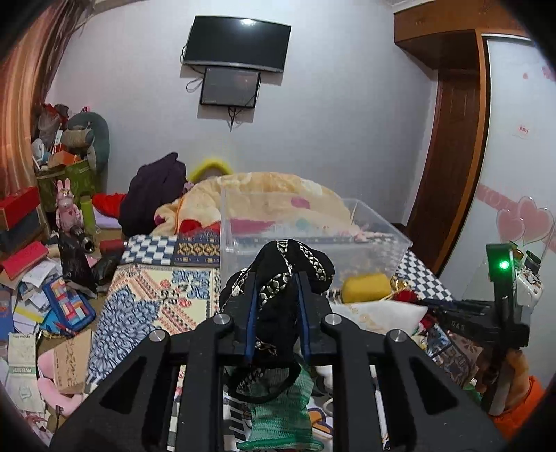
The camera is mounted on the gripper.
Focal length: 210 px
Query: what depth is the patterned bedspread at pixel (153, 296) at
Use centimeters.
Result: 21cm.
Query: Point to the yellow sponge.
Result: (365, 283)
